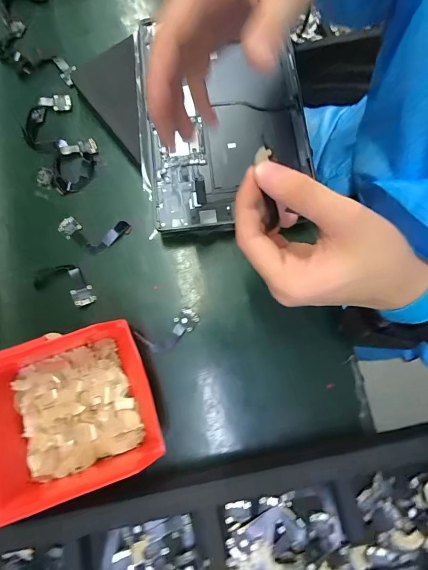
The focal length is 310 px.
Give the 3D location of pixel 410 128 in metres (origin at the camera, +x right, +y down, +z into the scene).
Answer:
(0.161, -0.128, 0.253)

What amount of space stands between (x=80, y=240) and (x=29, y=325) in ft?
0.33

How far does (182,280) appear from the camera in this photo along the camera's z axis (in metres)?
0.33

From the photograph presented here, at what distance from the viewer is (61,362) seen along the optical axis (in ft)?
0.98

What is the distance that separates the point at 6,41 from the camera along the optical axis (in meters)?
0.37

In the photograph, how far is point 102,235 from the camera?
33.3 centimetres

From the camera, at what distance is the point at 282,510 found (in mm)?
271

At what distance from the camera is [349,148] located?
0.44m

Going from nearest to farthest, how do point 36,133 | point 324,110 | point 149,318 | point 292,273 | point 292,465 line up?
point 292,273, point 292,465, point 149,318, point 36,133, point 324,110

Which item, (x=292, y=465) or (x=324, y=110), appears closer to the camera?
(x=292, y=465)

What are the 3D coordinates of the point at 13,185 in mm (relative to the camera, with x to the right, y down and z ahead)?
(-225, -112, 348)

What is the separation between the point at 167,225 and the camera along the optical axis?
307 millimetres

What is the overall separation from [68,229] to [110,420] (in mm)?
202

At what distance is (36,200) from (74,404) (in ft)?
0.74

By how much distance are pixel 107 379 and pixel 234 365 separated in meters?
0.12

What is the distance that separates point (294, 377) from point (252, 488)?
107 millimetres

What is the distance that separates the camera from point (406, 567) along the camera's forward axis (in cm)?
26.0

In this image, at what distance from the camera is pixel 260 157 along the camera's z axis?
0.634ft

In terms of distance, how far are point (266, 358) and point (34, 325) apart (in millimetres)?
241

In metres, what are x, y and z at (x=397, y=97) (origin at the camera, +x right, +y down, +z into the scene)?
(0.159, -0.163, 0.268)

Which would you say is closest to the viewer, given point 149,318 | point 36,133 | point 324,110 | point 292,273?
point 292,273

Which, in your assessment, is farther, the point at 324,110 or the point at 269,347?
the point at 324,110

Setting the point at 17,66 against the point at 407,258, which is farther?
the point at 17,66
